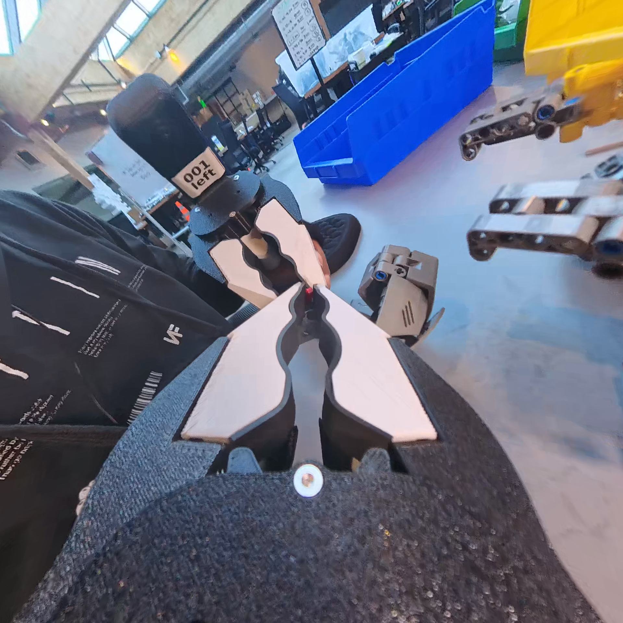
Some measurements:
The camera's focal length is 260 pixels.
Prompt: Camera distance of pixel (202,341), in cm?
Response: Around 27.2 cm.

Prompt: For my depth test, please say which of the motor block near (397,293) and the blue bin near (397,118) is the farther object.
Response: The blue bin.

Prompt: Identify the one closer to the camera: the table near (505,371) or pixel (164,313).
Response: The table near (505,371) is closer.

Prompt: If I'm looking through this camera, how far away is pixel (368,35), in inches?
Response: 81.4 in or so.

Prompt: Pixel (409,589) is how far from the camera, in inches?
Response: Depth: 1.5 in.

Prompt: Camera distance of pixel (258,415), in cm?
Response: It's roughly 6.8 cm from the lens.

